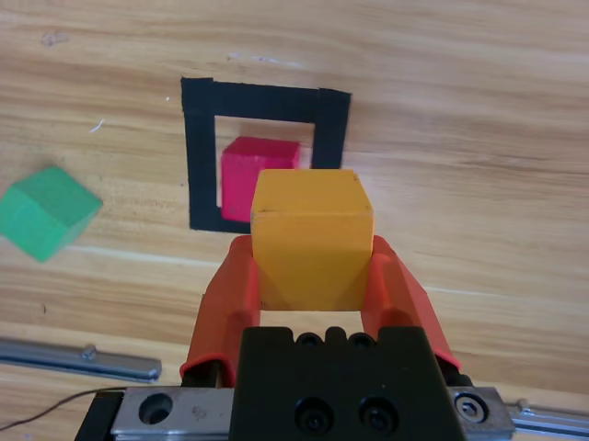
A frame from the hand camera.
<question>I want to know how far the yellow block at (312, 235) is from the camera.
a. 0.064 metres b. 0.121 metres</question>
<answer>b</answer>
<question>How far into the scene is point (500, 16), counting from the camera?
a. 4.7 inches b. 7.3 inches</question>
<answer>b</answer>
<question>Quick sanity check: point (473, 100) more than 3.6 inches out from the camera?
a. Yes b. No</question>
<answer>a</answer>
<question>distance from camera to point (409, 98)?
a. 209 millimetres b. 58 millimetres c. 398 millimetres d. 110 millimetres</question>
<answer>a</answer>
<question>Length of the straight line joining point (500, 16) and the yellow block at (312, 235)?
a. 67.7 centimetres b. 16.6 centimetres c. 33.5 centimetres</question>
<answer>b</answer>
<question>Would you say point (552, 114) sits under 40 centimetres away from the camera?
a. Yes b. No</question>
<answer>a</answer>
